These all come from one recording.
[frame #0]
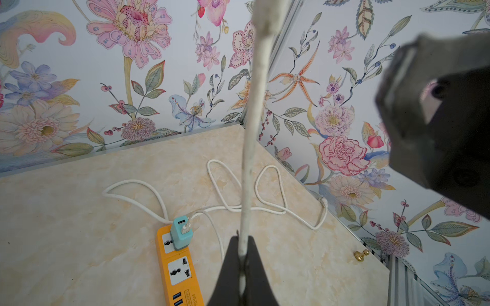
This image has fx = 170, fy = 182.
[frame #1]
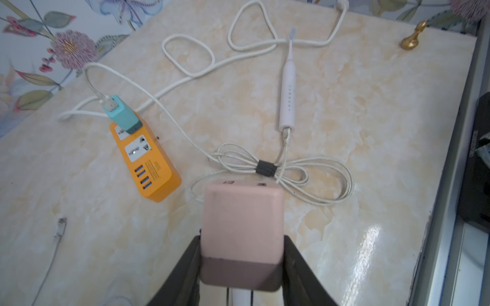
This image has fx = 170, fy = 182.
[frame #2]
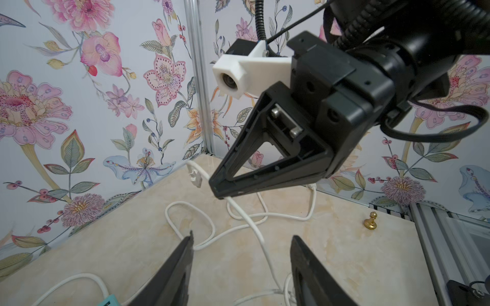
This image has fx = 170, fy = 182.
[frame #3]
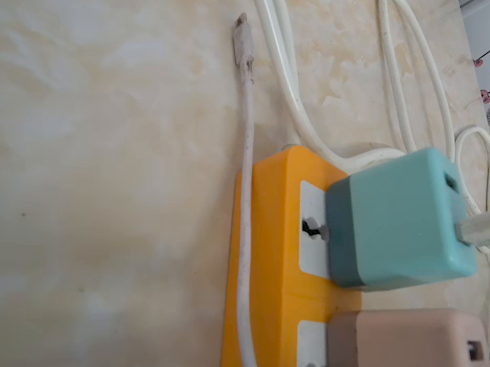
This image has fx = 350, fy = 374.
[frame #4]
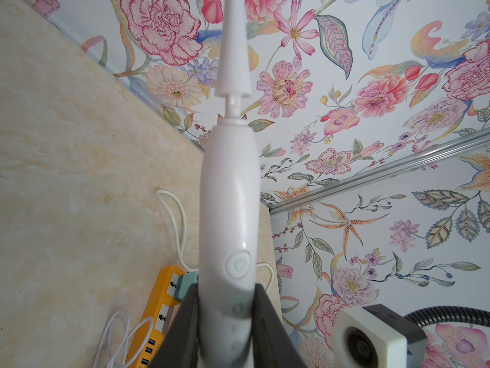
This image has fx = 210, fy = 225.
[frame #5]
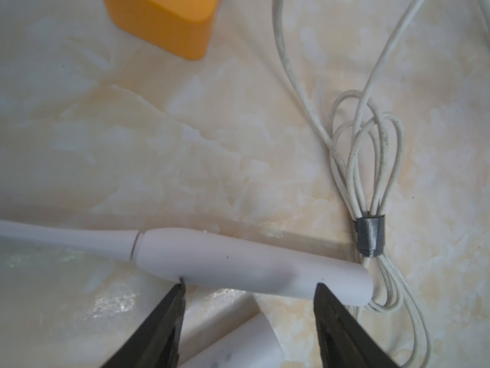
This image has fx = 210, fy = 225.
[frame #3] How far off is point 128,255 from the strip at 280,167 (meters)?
0.062 meters
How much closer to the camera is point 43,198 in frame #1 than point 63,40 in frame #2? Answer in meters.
0.083 meters
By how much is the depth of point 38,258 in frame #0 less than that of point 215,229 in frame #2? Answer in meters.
0.152 meters
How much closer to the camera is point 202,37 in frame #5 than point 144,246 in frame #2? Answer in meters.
0.298 meters
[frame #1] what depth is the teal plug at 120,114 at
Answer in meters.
0.248 meters
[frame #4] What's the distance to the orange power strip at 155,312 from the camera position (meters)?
0.320 meters
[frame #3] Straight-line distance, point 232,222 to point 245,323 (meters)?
0.042 meters
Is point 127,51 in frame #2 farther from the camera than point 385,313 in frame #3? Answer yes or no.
Yes
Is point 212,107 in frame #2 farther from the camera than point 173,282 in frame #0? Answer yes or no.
Yes
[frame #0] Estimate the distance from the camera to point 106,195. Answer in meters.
0.369 meters
